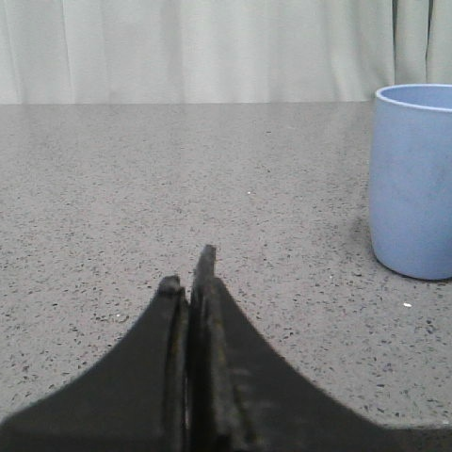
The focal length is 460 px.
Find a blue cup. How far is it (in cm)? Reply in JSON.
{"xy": [433, 164], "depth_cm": 24.2}
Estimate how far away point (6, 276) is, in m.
0.292
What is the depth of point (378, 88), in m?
0.755
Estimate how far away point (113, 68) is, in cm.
74.4
